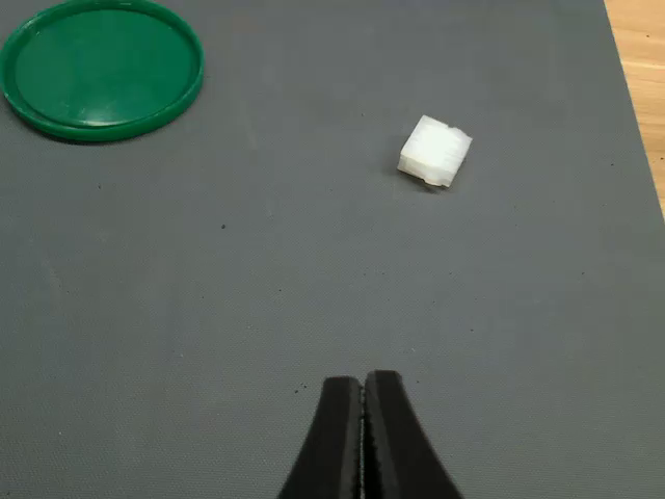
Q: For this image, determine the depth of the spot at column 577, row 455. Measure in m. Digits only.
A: 0.213
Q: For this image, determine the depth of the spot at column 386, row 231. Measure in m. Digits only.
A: 0.256
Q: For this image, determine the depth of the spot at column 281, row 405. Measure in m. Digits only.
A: 0.213
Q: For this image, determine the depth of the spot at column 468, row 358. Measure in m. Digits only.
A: 0.229
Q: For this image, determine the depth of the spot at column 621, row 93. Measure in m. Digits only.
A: 0.310
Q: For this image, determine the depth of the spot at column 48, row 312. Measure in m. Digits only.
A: 0.225
